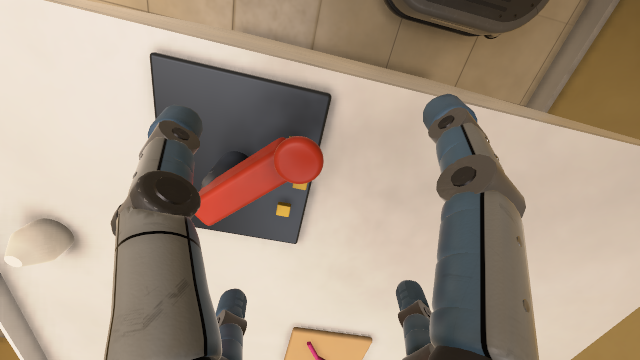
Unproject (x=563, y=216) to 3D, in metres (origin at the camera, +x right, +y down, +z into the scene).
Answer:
(0.239, 0.036, 0.243)

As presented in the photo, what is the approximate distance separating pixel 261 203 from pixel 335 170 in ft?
0.243

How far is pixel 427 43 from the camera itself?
36.96 inches

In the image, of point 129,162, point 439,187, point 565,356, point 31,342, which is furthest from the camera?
point 565,356

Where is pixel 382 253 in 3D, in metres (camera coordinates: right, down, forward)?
(0.067, 0.079, 0.266)

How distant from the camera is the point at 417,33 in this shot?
923 millimetres

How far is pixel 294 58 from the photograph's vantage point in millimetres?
212

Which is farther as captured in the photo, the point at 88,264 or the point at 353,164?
the point at 88,264

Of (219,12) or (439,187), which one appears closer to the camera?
(439,187)

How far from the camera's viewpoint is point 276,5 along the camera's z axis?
2.896 ft

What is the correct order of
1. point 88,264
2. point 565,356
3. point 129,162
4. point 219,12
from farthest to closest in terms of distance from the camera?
point 219,12, point 565,356, point 88,264, point 129,162

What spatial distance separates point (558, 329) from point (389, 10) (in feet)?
3.238

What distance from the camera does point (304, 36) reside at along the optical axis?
0.928 meters

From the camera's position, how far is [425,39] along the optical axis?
93.3 centimetres

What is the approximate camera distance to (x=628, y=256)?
26.8 cm

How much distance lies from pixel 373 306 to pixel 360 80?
0.870ft

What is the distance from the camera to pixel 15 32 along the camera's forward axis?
0.557ft

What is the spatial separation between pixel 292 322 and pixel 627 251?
38.6 centimetres

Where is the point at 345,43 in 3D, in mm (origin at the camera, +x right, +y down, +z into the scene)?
(97, -519, 939)

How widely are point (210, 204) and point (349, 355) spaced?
1.057ft

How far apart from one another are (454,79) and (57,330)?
4.173 feet

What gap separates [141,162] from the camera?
68mm
